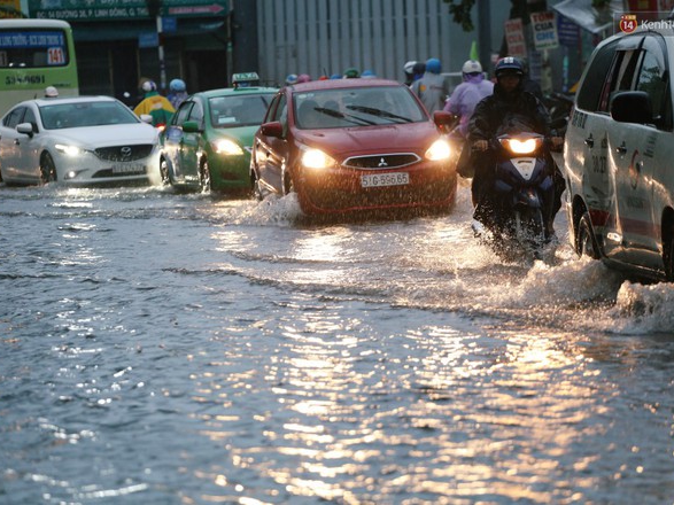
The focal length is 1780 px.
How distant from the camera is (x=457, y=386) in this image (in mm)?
7800

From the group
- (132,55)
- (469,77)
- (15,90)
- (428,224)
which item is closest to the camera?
(428,224)

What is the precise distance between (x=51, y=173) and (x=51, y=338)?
58.7 feet

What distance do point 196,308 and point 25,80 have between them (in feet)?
91.3

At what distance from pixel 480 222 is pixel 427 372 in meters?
5.84

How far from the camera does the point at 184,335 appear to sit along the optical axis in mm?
9691

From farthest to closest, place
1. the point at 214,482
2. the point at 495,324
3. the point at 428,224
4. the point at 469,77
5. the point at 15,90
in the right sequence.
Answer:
the point at 15,90
the point at 469,77
the point at 428,224
the point at 495,324
the point at 214,482

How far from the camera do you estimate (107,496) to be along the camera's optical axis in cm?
581

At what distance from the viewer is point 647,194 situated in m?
9.60

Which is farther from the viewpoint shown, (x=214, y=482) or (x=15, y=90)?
(x=15, y=90)

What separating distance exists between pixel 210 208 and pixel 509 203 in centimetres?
829

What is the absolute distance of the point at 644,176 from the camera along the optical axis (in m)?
9.63

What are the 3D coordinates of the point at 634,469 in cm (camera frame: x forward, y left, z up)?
(604, -101, -74)

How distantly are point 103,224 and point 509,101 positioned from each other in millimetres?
6658

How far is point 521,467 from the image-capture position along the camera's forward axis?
6.09 meters

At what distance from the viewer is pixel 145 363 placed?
8.71 m

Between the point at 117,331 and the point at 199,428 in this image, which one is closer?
the point at 199,428

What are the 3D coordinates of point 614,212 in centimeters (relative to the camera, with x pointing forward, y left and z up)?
(1050, -164, 23)

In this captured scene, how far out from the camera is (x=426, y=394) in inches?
300

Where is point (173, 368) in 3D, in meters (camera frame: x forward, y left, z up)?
(8.48, 0.78, -0.56)

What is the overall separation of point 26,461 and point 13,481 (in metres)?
0.33

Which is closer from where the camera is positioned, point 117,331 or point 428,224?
point 117,331

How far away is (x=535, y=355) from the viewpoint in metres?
8.57
